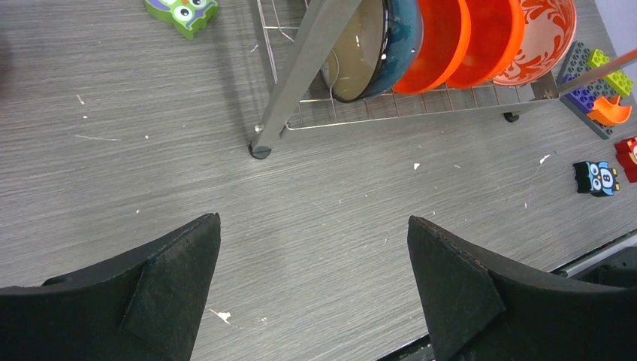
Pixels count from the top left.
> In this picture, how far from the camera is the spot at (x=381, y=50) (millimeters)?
248 mm
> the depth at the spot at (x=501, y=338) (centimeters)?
7.3 cm
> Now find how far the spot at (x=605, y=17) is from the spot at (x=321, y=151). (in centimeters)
65.5 cm
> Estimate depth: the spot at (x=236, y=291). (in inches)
12.4 in
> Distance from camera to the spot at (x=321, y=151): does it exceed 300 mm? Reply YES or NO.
YES
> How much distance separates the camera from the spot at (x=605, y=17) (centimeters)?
61.2 cm
